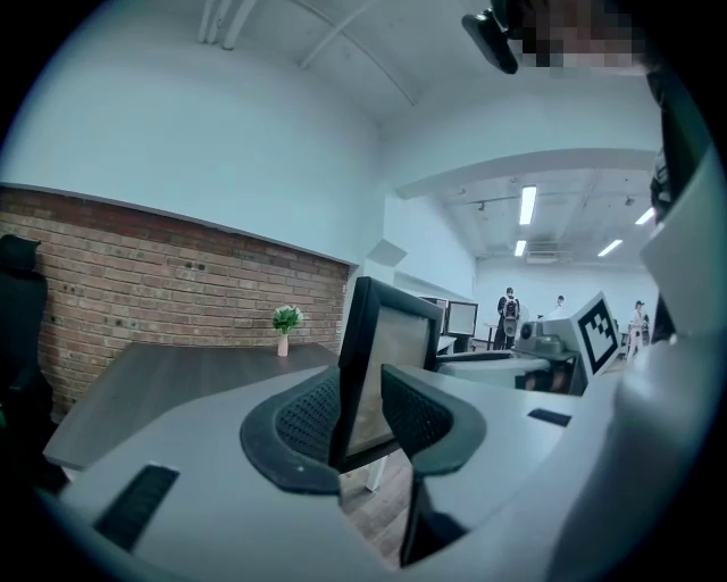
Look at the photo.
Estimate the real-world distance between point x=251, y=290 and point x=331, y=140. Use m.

1.300 meters

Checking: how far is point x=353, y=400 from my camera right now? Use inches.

4.1 inches

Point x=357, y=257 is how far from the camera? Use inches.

55.2 inches

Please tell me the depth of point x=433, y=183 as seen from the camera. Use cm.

124.7 centimeters

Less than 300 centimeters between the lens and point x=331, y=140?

yep

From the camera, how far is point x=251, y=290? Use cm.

96.0 centimeters

